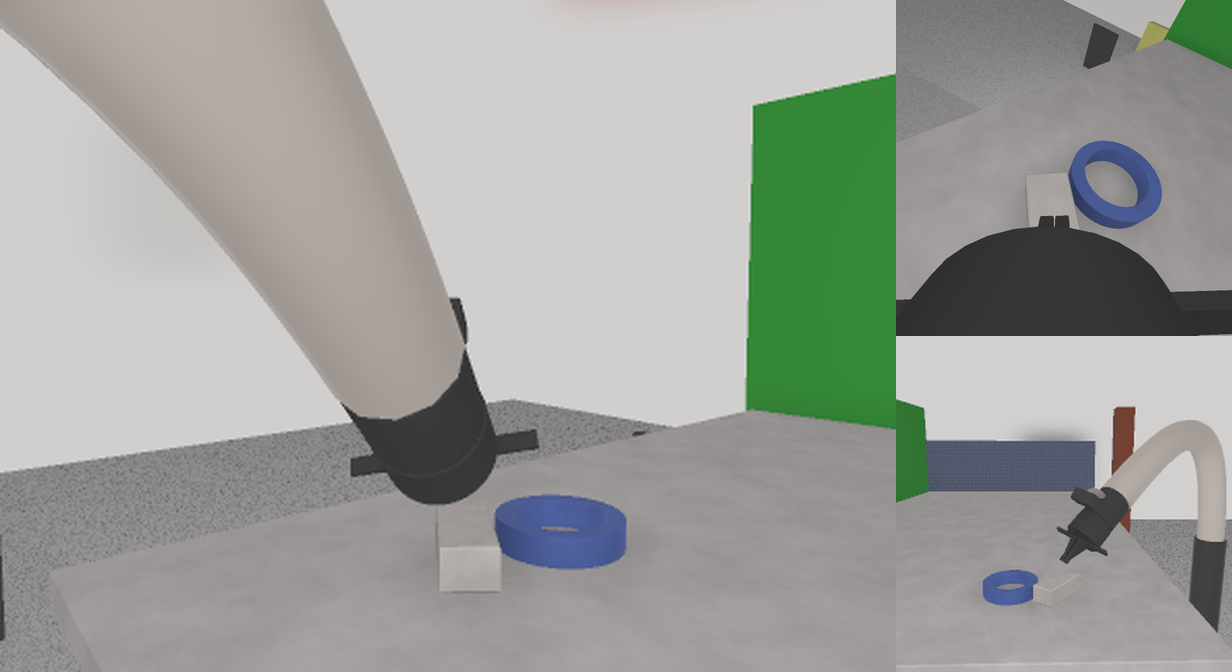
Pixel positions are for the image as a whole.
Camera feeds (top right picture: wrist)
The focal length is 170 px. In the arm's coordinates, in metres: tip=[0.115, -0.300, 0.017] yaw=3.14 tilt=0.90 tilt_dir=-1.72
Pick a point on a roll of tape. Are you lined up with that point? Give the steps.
Roll of tape: at (1134, 170)
Spot straight below the gripper: (1049, 233)
Error right in the picture: about 0.110 m
Error up in the picture: about 0.085 m
Picture right, in the arm's axes = (cos(yaw), sin(yaw)) = (cos(3.14), sin(3.14)) = (-1.000, 0.002)
Picture up, in the arm's axes = (-sin(yaw), cos(yaw)) = (-0.002, -1.000)
Move = error right * picture right + error up * picture up = 0.110 * (-1.000, 0.002) + 0.085 * (-0.002, -1.000) = (-0.110, -0.085) m
Target = tip + move = (0.115, -0.300) + (-0.110, -0.085) = (0.005, -0.385) m
Distance to move = sqrt((-0.110)^2 + (-0.085)^2) = 0.139 m
Lined up (within 0.02 m)? 0.139 >= 0.02, so no
